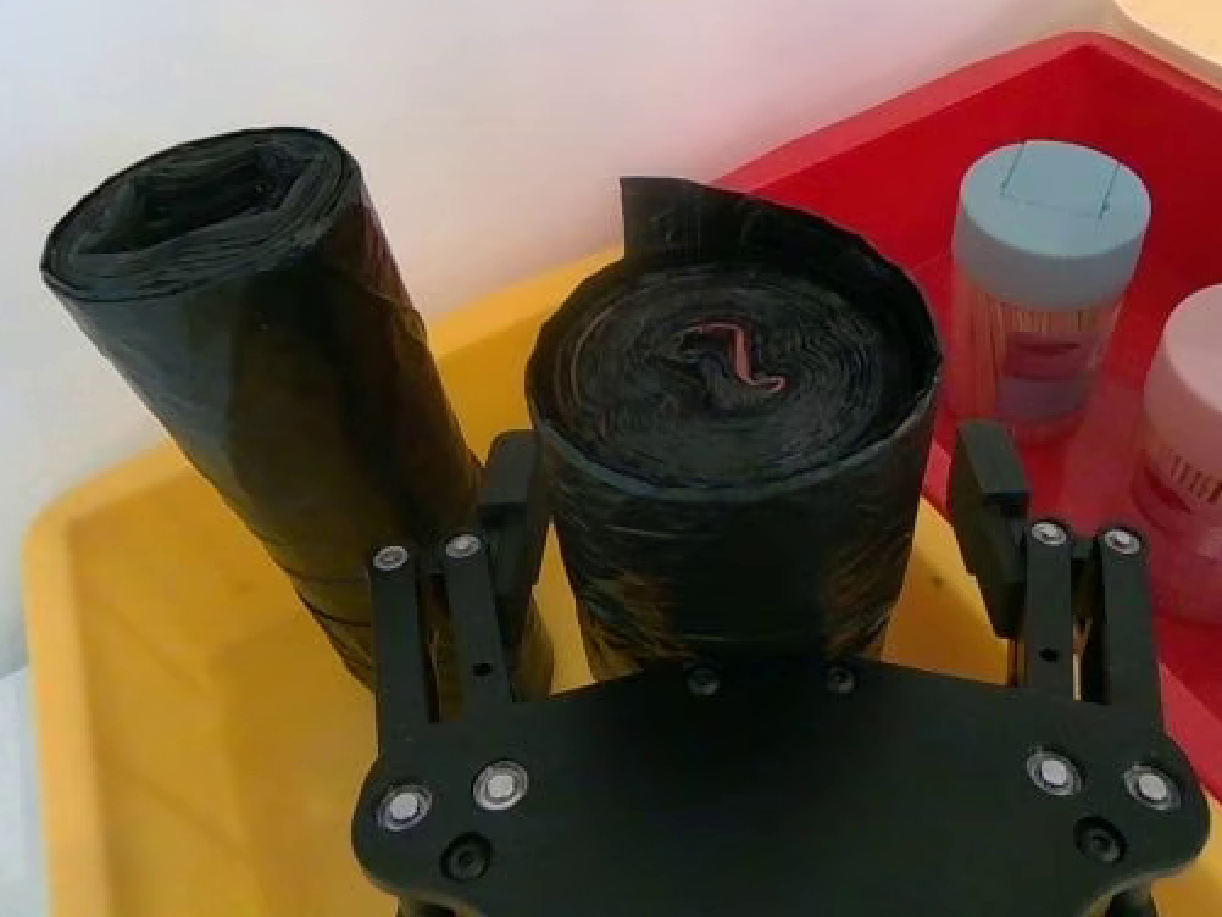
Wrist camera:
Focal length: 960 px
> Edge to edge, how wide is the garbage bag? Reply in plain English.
44 mm or so.
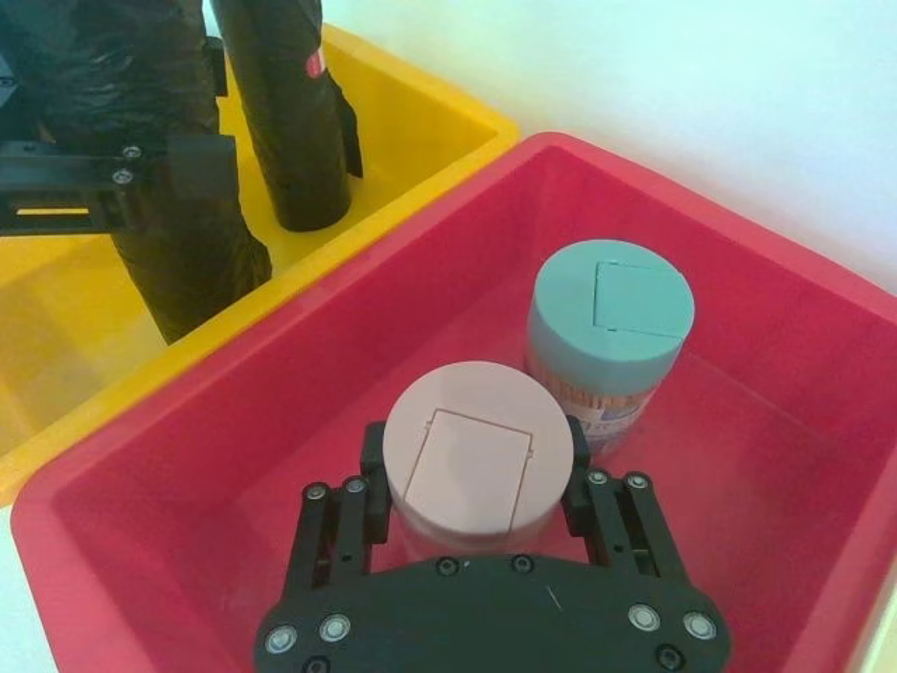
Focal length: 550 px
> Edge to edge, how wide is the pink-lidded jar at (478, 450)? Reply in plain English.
50 mm or so.
